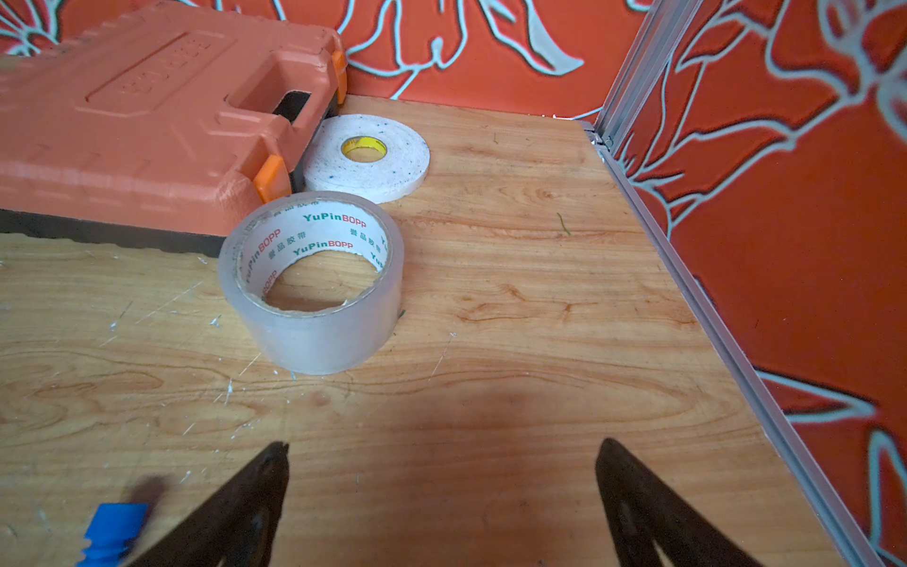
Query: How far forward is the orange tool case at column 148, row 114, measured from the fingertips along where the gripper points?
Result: 17.0 cm
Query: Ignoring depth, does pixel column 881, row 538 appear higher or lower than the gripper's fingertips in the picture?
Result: lower
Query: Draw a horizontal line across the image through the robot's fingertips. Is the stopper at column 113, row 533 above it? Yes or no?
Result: no
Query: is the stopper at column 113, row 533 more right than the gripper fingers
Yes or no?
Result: no
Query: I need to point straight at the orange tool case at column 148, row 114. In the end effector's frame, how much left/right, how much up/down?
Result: left: 20.0 cm; up: 8.4 cm
